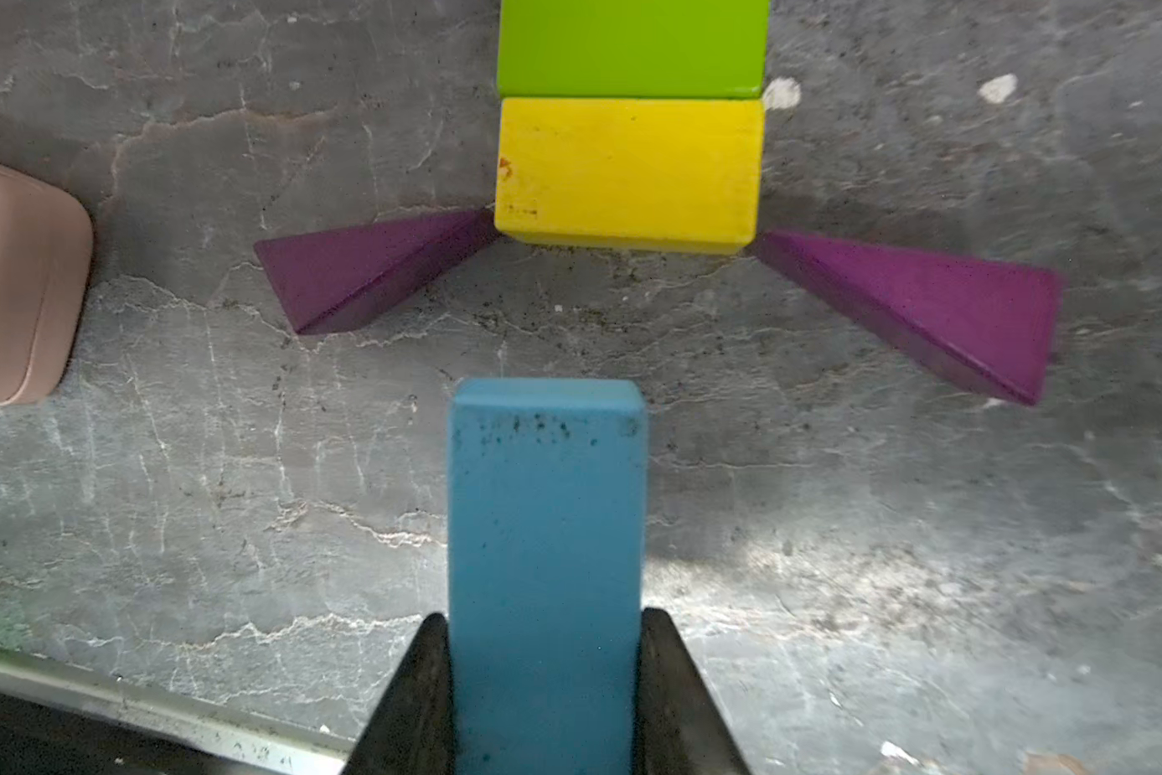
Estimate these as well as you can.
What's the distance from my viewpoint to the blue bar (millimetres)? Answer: Approximately 79 mm.
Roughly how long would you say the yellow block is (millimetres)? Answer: Around 59 mm, longest side.
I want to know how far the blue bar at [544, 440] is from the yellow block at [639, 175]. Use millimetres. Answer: About 71 mm, straight-line.
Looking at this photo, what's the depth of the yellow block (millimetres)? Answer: Maybe 127 mm.
